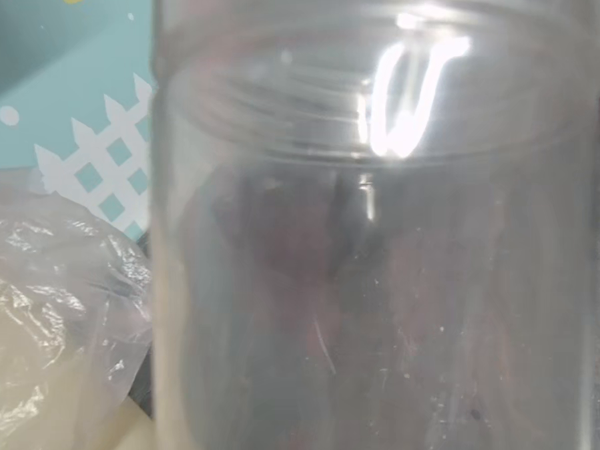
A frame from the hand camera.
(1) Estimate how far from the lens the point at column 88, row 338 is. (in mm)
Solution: Estimated at 185 mm.
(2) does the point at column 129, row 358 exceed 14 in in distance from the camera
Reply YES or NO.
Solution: NO.
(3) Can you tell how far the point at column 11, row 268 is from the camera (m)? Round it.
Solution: It's 0.18 m away.
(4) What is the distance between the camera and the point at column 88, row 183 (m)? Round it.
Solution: Its depth is about 0.70 m.
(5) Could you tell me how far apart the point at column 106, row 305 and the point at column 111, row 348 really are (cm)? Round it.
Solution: That's roughly 2 cm.
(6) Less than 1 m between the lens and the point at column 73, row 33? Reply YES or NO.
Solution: YES.
